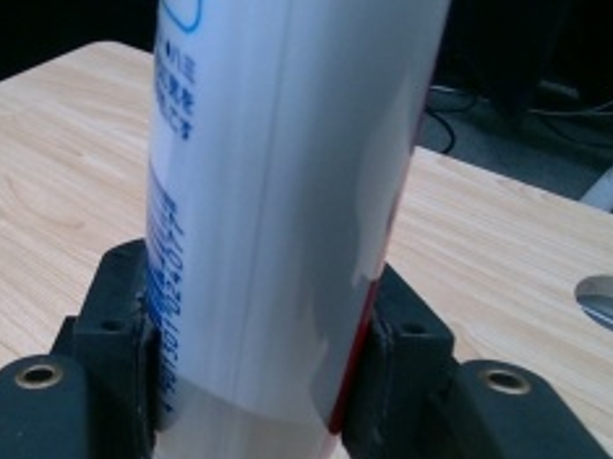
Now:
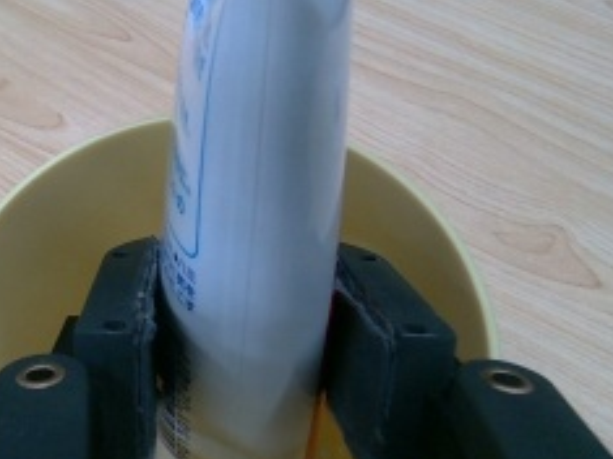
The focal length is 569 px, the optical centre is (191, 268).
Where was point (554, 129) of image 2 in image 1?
[457, 262]
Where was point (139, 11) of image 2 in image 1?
hidden
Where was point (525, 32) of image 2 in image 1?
[442, 199]
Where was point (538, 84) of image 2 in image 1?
[449, 233]
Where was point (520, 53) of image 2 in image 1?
[437, 213]
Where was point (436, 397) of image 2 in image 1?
on the gripper
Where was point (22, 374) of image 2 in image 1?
on the gripper
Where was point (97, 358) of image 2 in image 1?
on the gripper
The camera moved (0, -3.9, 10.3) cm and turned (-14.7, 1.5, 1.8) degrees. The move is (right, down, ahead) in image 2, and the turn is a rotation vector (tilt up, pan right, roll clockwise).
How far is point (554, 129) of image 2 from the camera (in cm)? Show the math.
In image 1: (457, 262)
Lens distortion: small
With the camera's turn undone = (457, 262) rotated by (14.7, -1.5, -1.8) degrees = (446, 105)
Disparity in x = 446 - 554 = -108 px
Pixels from centre = 446 - 191 = 255 px
Depth = (focal length * move right - pixels from centre * move ahead) / disparity = (569 * 0 - 255 * 10.3) / (-108) = (0 - 2626.5) / (-108) = -2626.5 / (-108) = 24.3 cm
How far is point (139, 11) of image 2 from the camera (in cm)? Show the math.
In image 1: hidden, so can't triangulate
Estimated depth: about 30.0 cm
